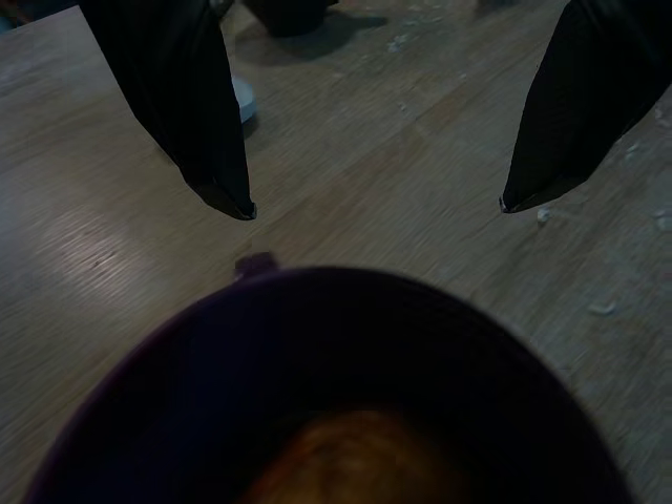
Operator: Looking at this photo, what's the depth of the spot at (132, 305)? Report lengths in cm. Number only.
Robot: 14.8
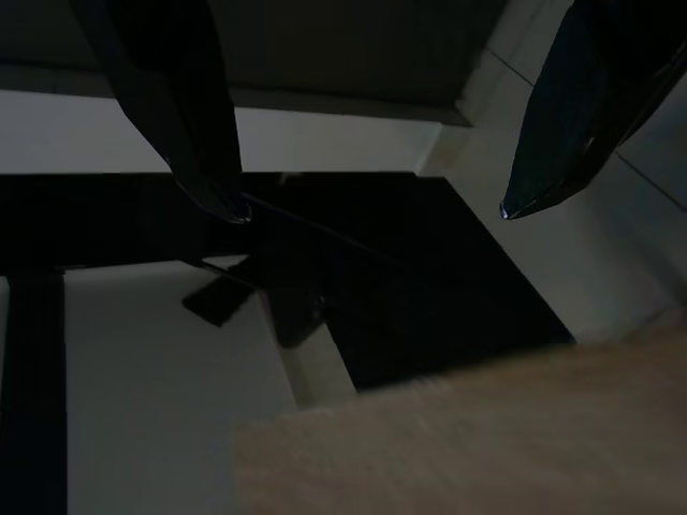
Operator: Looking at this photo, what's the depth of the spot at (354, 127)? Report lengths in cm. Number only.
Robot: 93.7
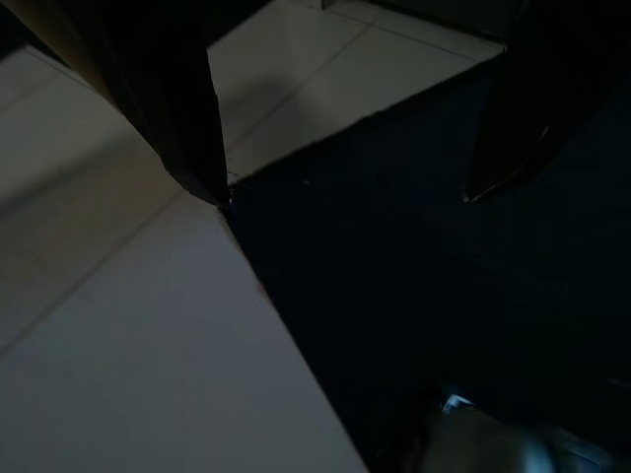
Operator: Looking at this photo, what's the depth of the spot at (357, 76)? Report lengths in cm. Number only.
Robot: 84.6
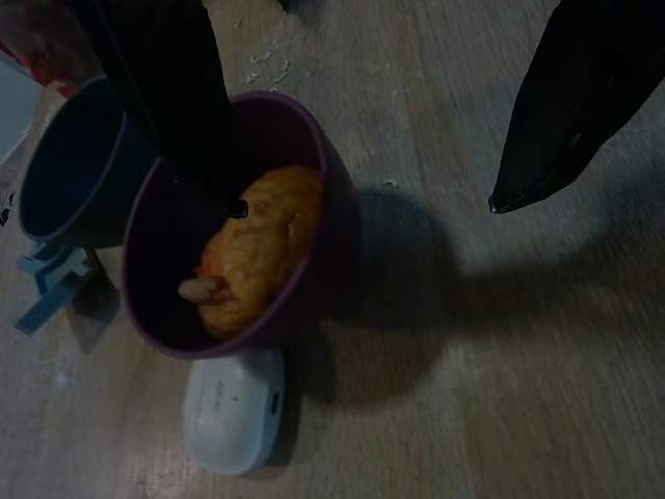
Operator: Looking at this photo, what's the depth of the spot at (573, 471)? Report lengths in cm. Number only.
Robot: 10.7
